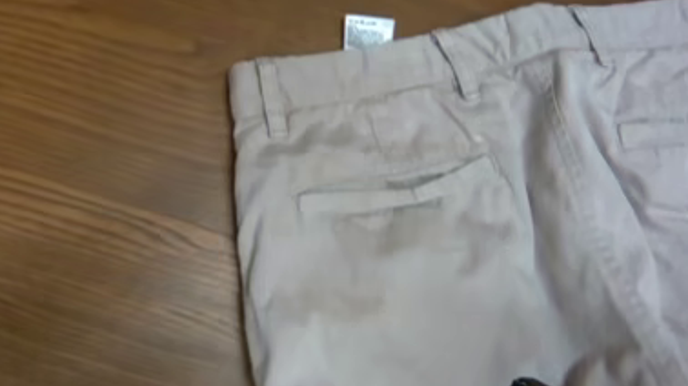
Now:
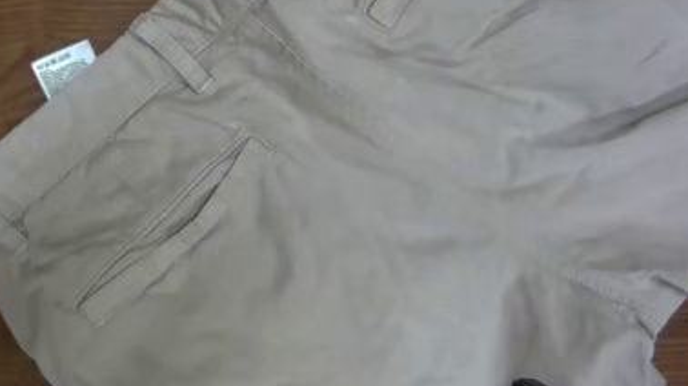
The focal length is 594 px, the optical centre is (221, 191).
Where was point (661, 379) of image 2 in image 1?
out of view
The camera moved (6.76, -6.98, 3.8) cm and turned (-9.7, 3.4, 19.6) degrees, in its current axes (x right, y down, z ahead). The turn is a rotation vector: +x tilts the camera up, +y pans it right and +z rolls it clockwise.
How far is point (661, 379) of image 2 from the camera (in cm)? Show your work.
In image 1: out of view, so can't triangulate
Depth ~ 38.4 cm
